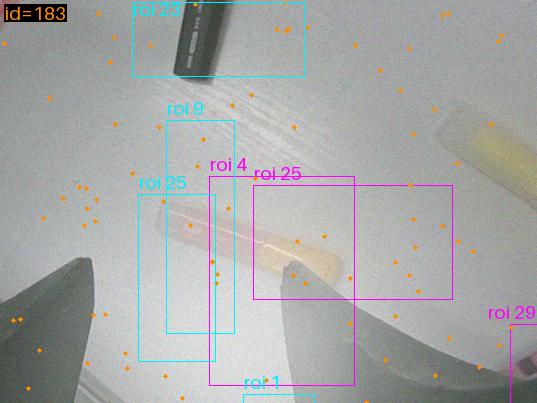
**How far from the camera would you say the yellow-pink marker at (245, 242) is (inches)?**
12.4 inches

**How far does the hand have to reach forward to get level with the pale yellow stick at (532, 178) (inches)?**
4.0 inches

